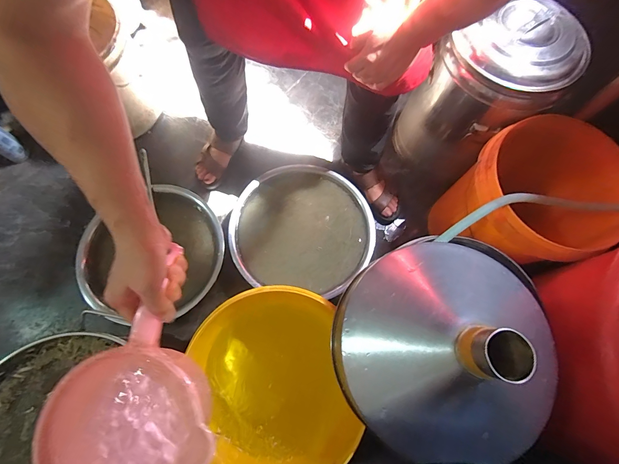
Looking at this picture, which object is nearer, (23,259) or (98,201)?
(98,201)

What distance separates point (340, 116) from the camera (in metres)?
1.03

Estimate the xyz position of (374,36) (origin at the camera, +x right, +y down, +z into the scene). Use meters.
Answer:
(0.105, -0.317, 0.506)

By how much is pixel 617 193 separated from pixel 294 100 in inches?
35.23

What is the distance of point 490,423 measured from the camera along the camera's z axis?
392mm

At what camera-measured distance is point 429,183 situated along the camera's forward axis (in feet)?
3.24

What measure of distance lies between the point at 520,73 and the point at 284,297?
0.70 m

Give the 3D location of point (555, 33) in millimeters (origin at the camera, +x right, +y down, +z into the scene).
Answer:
(504, -407, 651)

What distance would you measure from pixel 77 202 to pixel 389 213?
0.95 m

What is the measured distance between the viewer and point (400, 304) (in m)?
0.42

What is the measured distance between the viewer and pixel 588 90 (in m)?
0.69

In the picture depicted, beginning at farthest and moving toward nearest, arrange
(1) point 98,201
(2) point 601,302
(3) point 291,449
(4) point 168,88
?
(4) point 168,88
(3) point 291,449
(2) point 601,302
(1) point 98,201

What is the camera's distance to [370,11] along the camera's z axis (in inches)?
19.69

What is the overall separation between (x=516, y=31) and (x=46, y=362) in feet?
3.59

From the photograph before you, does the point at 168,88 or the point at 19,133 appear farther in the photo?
the point at 168,88

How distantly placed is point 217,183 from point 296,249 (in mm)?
336

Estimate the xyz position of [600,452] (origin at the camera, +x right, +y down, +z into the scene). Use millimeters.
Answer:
(344, 261, 380)

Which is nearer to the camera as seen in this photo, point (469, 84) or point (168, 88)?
point (469, 84)

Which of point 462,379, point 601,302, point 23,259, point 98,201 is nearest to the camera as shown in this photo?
point 98,201

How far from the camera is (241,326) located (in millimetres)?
716

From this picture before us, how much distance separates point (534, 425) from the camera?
41.0 cm

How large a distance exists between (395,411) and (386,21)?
1.930ft

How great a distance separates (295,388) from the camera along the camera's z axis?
61.0 cm
